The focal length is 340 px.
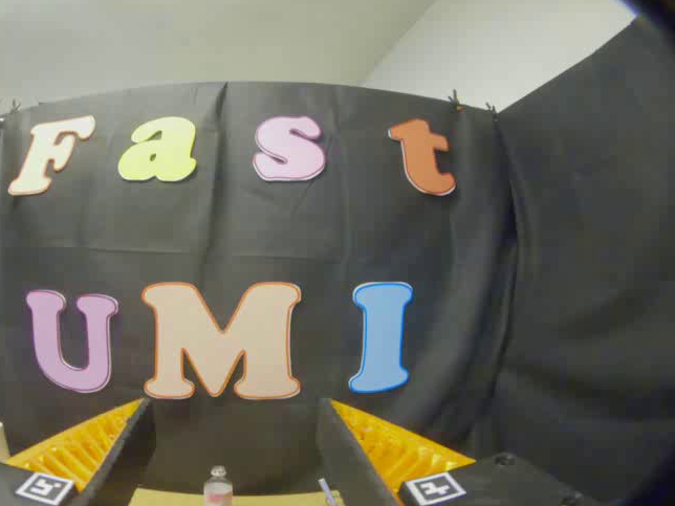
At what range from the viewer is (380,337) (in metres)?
0.79

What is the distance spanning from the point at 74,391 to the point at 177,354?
0.31 metres

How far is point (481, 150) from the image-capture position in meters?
0.99

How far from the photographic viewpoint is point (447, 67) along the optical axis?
1.39 m

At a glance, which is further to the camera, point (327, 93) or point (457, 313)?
point (327, 93)

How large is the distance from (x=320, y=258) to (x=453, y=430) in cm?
66.6

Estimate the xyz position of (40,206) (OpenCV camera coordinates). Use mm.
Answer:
(-812, -164, 660)

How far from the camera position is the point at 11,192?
64.3cm

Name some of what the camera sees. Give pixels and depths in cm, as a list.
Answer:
- small bottle (220, 497): 47.2 cm

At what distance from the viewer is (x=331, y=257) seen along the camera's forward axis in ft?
2.67

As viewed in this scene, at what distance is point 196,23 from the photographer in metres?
1.50

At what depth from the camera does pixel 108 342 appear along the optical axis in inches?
24.47

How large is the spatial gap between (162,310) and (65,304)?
26.7 centimetres

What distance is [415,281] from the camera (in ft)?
2.79

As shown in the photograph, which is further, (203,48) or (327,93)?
(203,48)

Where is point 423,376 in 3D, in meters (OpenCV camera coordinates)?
(0.241, 0.349, 0.800)

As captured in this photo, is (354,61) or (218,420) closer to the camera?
(218,420)

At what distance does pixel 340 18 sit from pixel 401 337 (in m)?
2.16
